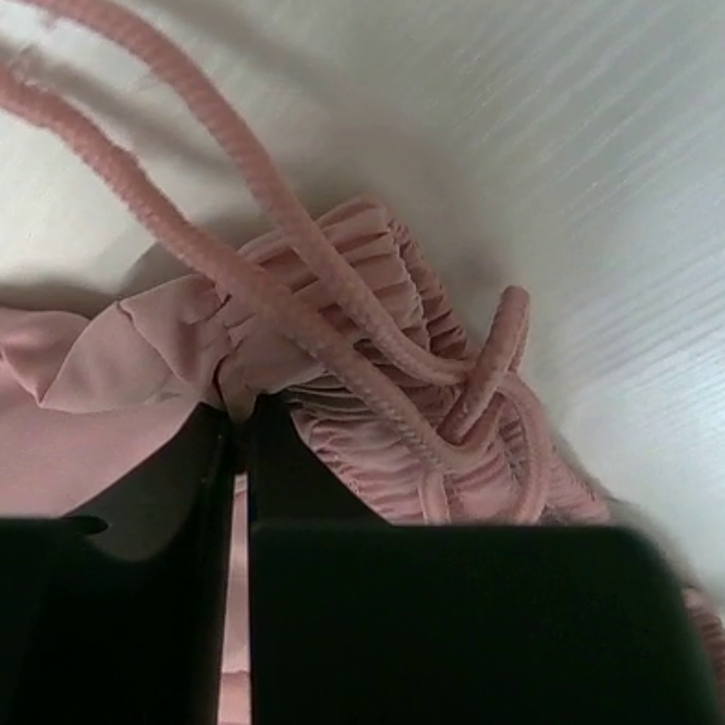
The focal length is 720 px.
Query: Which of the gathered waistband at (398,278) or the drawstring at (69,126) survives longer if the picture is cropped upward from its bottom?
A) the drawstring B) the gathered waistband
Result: A) the drawstring
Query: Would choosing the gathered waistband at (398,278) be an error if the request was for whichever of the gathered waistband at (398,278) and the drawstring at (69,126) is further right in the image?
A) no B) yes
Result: A) no
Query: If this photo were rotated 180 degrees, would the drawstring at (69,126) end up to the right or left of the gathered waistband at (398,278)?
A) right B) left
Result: A) right
